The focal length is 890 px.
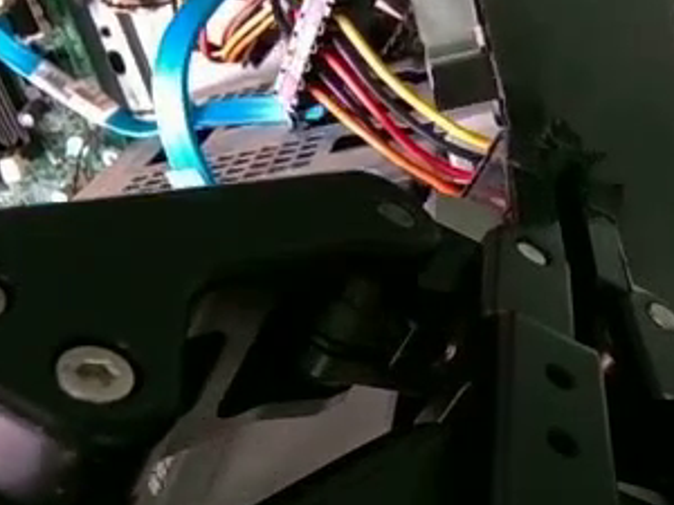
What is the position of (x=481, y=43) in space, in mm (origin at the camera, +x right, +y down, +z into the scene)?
(28, -40, 170)

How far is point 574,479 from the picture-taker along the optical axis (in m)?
0.08

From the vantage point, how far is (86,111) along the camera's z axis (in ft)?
0.98

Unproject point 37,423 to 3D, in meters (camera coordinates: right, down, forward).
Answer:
(-0.021, 0.012, 0.069)

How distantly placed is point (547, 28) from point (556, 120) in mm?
18

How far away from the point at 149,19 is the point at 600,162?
22.1 cm

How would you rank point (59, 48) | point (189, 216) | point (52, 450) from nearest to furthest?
point (52, 450) < point (189, 216) < point (59, 48)

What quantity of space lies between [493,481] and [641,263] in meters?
0.12

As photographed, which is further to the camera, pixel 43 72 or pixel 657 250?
pixel 43 72

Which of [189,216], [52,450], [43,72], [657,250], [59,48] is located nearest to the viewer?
[52,450]

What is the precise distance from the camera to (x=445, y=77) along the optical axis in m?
0.17

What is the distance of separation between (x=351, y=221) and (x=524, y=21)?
0.07 metres

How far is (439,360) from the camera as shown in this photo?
0.11m

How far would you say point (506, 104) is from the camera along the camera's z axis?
0.558 ft

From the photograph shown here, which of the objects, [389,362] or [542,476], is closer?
[542,476]

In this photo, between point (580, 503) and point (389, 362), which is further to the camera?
point (389, 362)

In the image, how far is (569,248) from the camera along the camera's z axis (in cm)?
14.2

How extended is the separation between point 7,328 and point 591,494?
5.0 centimetres

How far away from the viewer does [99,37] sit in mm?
352

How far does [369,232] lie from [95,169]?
0.28 meters

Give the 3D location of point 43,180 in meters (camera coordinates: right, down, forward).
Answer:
(-0.113, -0.028, 0.373)

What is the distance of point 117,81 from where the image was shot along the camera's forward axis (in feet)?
1.18

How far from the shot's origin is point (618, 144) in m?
0.17
